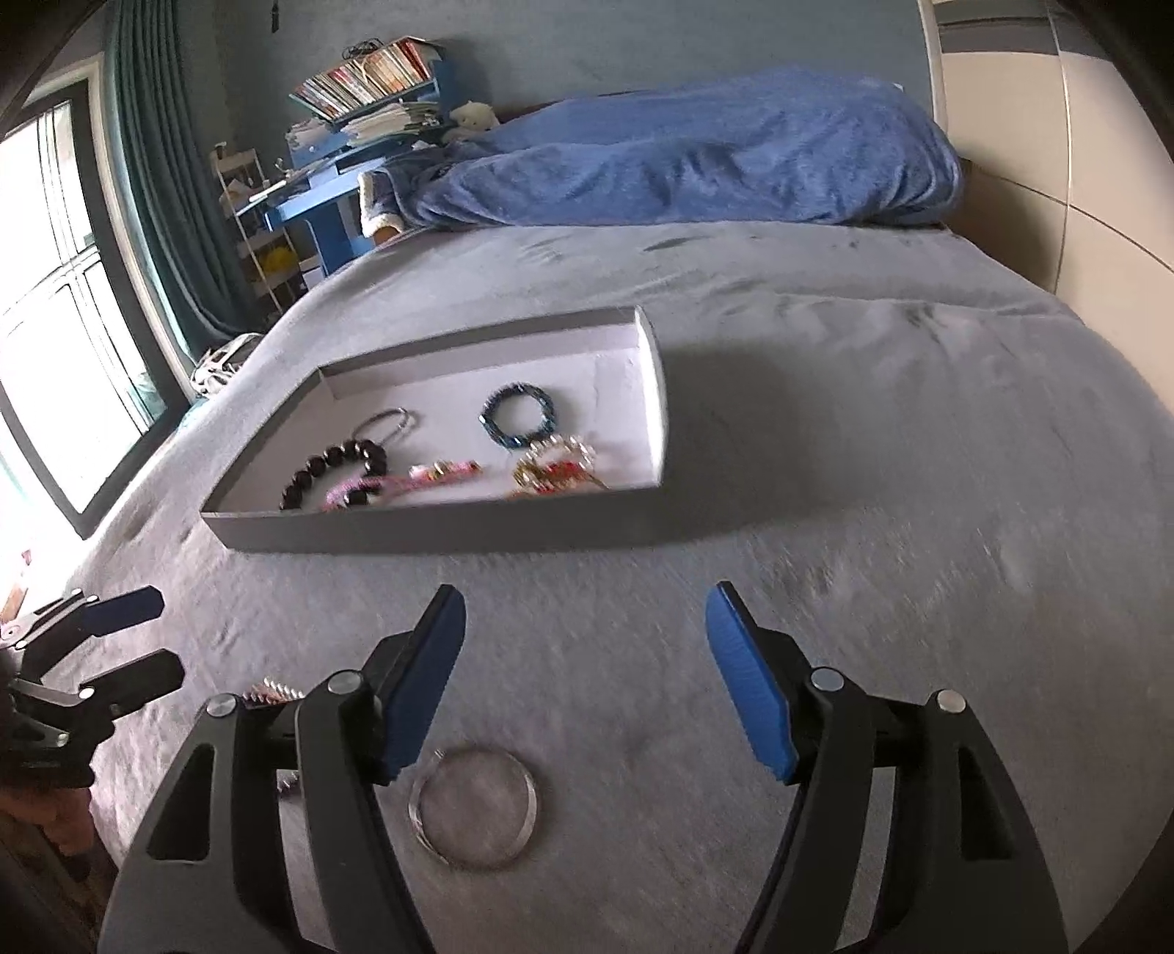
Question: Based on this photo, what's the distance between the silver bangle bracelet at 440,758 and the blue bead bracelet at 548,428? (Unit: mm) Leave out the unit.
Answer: 186

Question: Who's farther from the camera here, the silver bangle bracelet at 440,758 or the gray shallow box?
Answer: gray shallow box

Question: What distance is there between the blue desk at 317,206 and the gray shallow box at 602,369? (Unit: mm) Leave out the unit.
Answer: 1651

